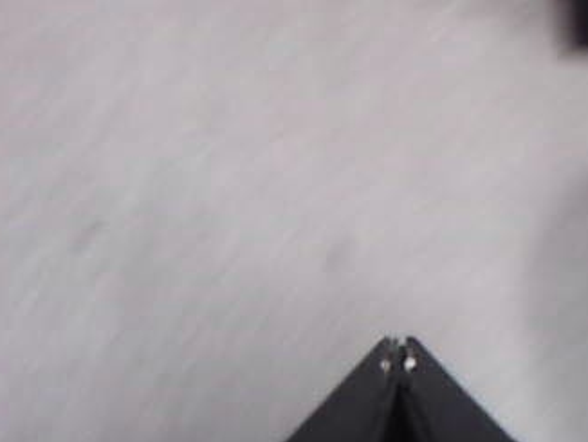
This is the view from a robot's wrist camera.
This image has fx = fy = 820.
What is the distance between the camera and pixel (222, 441) in inches? Just the number.
Answer: 8.3
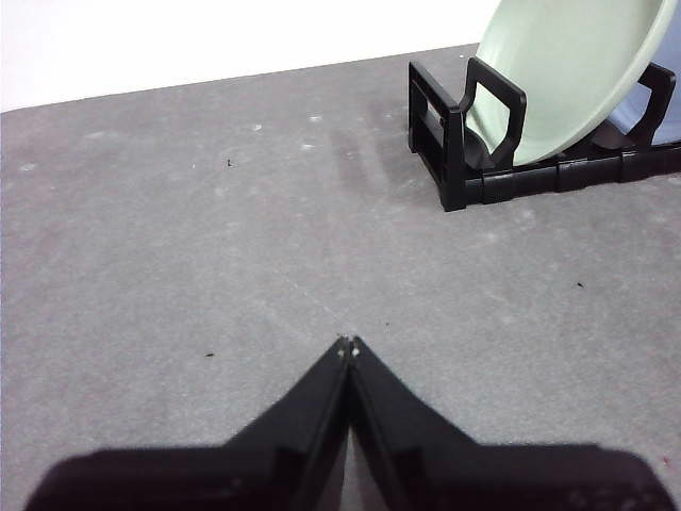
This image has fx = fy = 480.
What is the distance between the camera and pixel (177, 263) in inches? Just the number.
Answer: 13.3
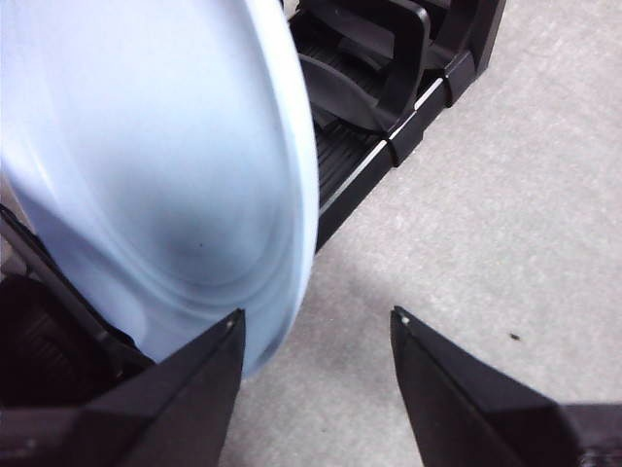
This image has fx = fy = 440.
What is the distance between the camera and pixel (75, 134) in inches? Just the number.
Answer: 6.5
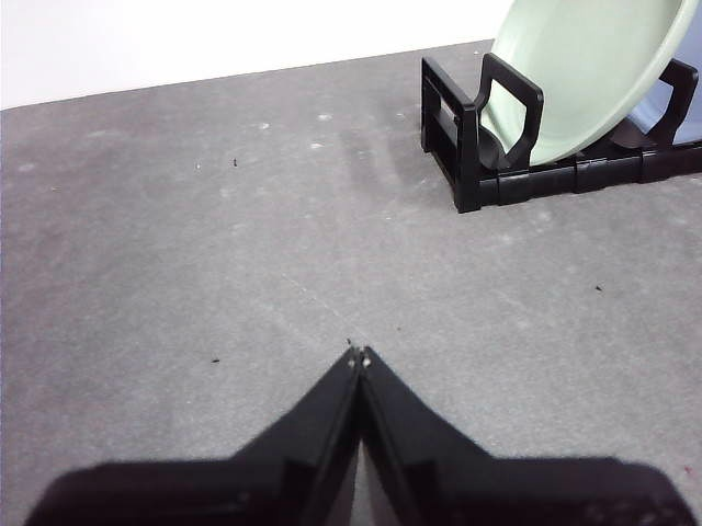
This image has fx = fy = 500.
What is the distance between the camera and pixel (301, 189) in inches? Just the number.
Answer: 16.0
